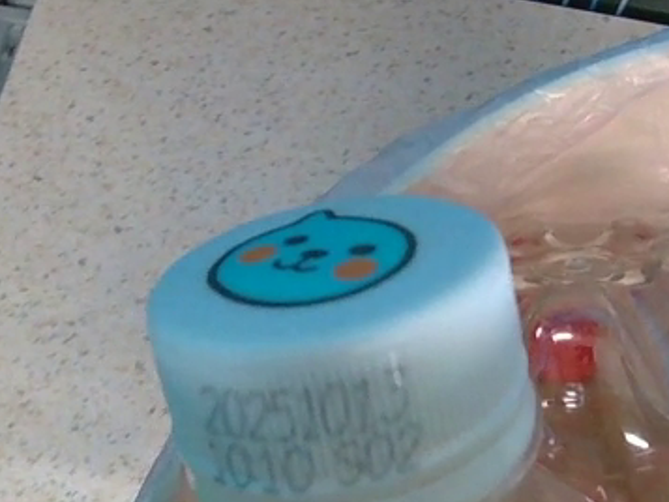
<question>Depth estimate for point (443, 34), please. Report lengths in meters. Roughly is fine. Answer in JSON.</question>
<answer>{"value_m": 0.47}</answer>
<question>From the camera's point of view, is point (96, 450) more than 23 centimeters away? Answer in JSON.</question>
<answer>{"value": true}</answer>
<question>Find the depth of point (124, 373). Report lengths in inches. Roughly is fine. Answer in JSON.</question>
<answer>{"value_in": 16}</answer>
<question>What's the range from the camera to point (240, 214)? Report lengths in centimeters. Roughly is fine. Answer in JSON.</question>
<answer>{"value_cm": 43}</answer>
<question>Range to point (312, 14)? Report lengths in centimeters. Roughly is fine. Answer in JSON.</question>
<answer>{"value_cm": 48}</answer>
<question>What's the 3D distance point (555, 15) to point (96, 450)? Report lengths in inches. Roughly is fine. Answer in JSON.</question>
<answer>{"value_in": 15}</answer>
